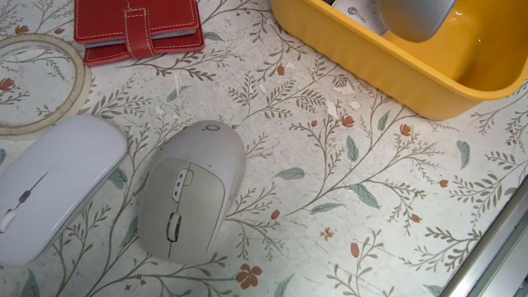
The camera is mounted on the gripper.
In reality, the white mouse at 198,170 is 0.061 meters wide.
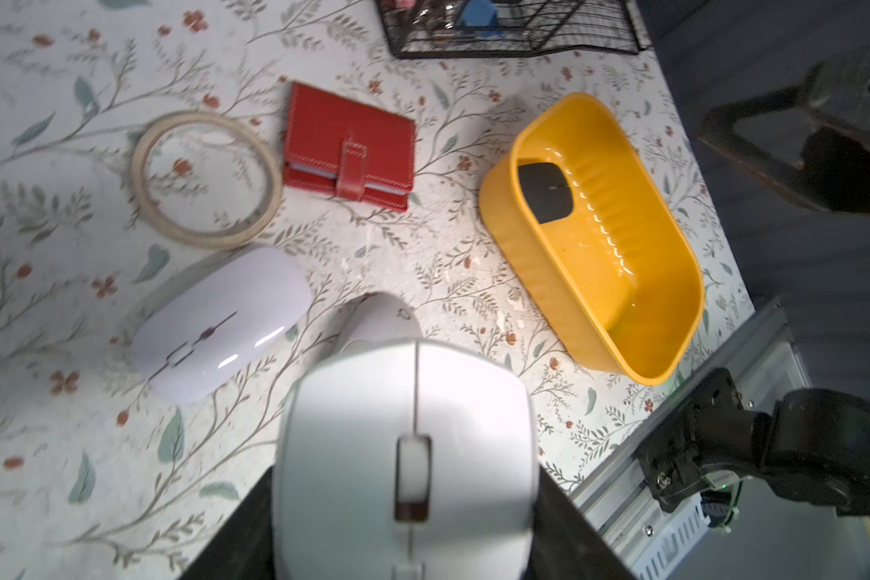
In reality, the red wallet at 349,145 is 0.101 meters wide.
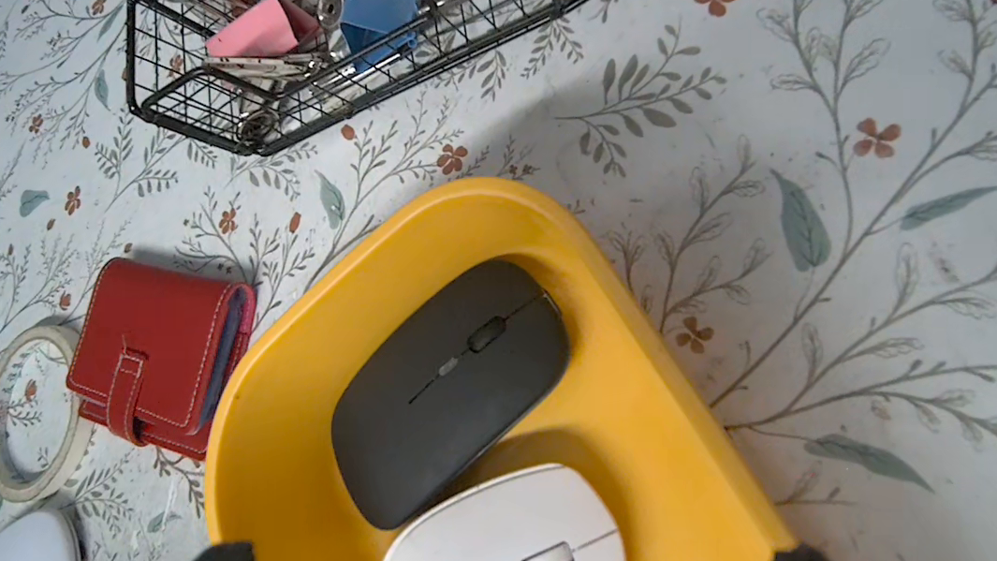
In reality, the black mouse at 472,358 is 0.057 meters wide.
